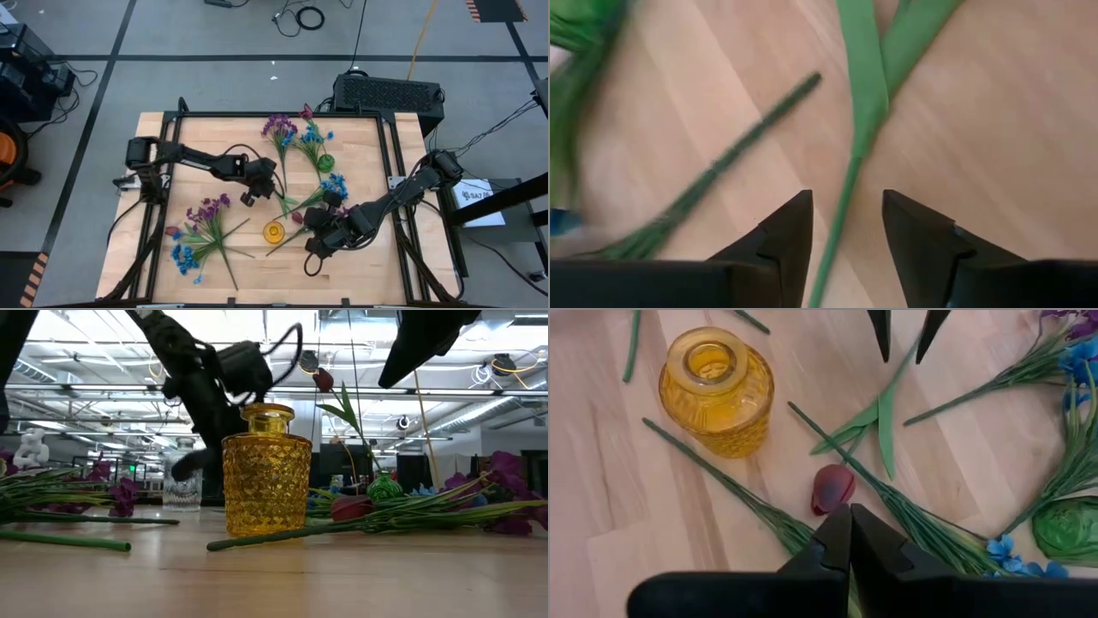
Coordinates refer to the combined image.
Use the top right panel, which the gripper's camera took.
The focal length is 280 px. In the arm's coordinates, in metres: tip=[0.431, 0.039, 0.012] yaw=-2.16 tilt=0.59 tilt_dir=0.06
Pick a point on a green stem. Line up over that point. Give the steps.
Green stem: pixel (849, 185)
Where the gripper would land: (862, 202)
Offset right in the picture ≈ -0.006 m
Offset up in the picture ≈ 0.008 m
Picture right, in the arm's axes = (cos(yaw), sin(yaw)) = (cos(-2.16), sin(-2.16)) = (-0.556, -0.831)
Picture up, in the arm's axes = (-sin(yaw), cos(yaw)) = (0.831, -0.556)
Move = offset right × picture right + offset up × picture up = -0.006 × (-0.556, -0.831) + 0.008 × (0.831, -0.556) = (0.010, 0.001) m
Target = tip + move = (0.431, 0.039) + (0.010, 0.001) = (0.441, 0.040) m
Distance to move = √(0.010² + 0.001²) = 0.010 m
Lined up before moving (within 0.02 m)? 0.010 < 0.02, so yes
